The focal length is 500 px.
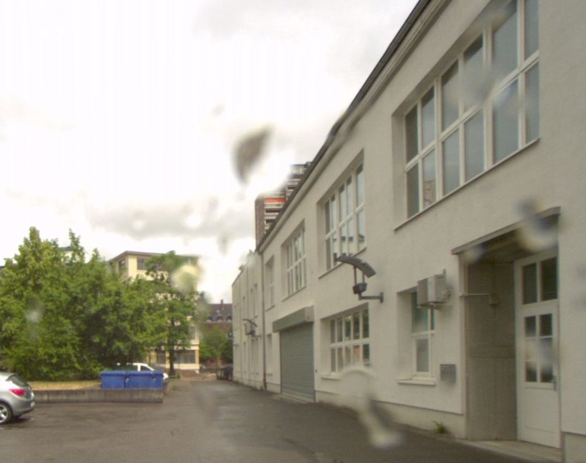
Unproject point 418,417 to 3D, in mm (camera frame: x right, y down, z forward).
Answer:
(2703, 4059, 11489)

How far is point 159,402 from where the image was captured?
17.4 m

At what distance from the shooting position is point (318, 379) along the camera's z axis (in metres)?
19.1

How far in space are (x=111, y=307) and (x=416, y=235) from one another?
18.4 m

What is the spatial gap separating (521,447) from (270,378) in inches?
785

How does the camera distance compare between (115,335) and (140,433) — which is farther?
(115,335)

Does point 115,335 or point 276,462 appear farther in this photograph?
point 115,335

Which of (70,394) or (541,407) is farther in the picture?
(70,394)

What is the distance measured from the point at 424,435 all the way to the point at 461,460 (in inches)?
99.3

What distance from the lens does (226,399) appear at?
23.9 m

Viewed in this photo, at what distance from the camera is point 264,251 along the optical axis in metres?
30.5

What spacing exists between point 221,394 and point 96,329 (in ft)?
26.7

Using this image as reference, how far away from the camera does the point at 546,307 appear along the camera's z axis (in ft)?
32.1

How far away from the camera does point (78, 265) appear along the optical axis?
27898mm

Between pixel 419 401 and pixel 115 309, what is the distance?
63.6 feet

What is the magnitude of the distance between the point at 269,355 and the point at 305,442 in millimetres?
19190

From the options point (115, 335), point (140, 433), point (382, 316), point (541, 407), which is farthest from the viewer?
point (115, 335)

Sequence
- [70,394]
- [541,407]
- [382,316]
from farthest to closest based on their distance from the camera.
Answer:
[70,394] > [382,316] > [541,407]

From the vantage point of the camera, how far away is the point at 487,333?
10101 mm

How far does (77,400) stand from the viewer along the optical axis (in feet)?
55.0

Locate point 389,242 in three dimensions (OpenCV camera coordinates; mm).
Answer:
(2179, 359, 13700)

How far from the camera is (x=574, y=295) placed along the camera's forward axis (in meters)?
7.83

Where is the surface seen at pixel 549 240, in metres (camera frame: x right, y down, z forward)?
(3.43, 0.26, 8.53)
